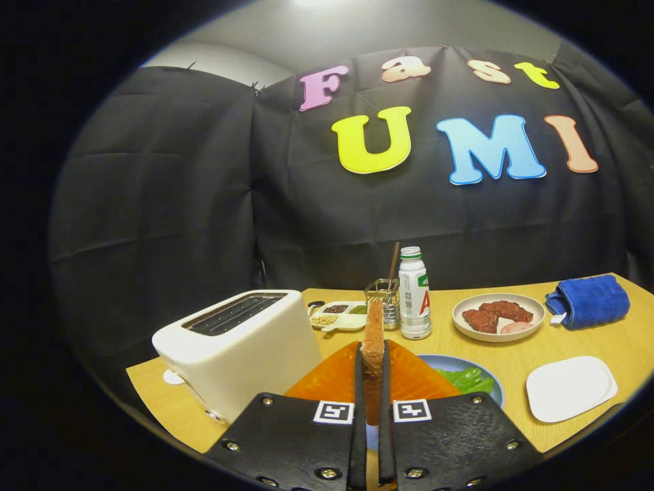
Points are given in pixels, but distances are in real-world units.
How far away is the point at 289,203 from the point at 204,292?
20.76 inches

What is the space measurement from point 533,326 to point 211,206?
3.467 ft

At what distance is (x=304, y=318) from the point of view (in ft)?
0.94

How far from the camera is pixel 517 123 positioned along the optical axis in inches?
16.34

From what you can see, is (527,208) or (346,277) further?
(346,277)

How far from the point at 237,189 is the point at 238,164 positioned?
0.457 ft

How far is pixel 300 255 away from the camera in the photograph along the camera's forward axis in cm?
86.8

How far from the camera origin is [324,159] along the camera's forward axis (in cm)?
78.3

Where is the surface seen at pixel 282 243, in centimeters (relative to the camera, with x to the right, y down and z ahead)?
(-18.7, -1.2, 90.2)

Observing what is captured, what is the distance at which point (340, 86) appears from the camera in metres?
0.74

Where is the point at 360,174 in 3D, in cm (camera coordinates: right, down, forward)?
(10.9, -28.5, 72.3)

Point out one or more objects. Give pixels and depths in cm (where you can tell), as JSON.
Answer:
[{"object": "white bottle", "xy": [414, 292], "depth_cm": 35.6}, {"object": "white toaster", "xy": [238, 344], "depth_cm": 17.2}, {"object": "wooden table", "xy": [637, 341]}, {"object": "white tray", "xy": [570, 388]}, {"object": "wire holder", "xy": [384, 296]}, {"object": "blue cloth", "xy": [588, 301]}]

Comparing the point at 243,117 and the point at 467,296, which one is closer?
the point at 467,296

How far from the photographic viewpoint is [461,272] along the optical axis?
1.943 ft

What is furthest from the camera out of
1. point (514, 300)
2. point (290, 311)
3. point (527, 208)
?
point (527, 208)

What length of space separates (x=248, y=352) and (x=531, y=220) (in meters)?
0.79

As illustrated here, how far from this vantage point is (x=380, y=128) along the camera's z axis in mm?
677

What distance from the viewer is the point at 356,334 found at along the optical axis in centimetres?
44.1
